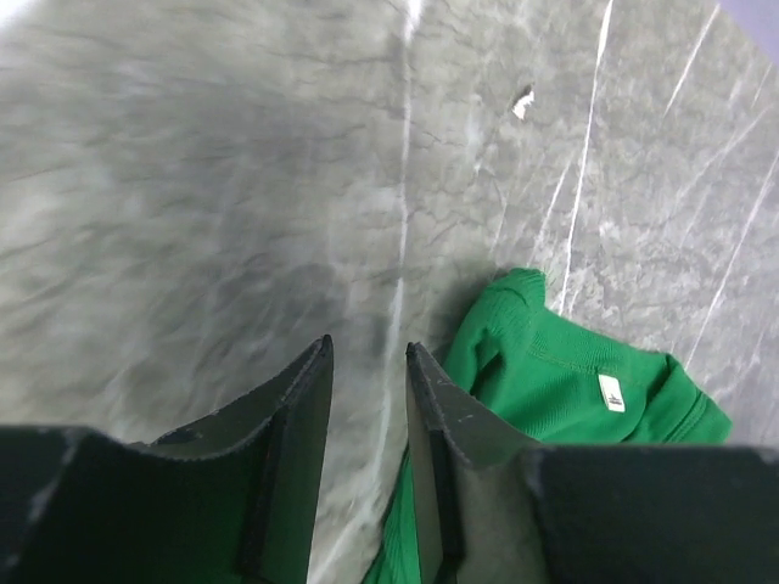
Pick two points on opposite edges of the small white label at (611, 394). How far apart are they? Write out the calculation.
Actual size ≈ 1.8 cm
Edge pixels: (607, 375), (616, 411)
Size in the image = √((616 − 607)² + (411 − 375)²) = 37 px
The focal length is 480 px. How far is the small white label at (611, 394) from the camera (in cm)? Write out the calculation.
Depth = focal length × actual size ÷ size in the image = 480 × 1.8 ÷ 37 = 23.4 cm
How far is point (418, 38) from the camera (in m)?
0.15
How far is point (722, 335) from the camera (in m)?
0.35
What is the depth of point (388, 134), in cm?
15.6
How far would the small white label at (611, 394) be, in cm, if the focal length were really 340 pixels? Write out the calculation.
Depth = focal length × actual size ÷ size in the image = 340 × 1.8 ÷ 37 = 16.5 cm
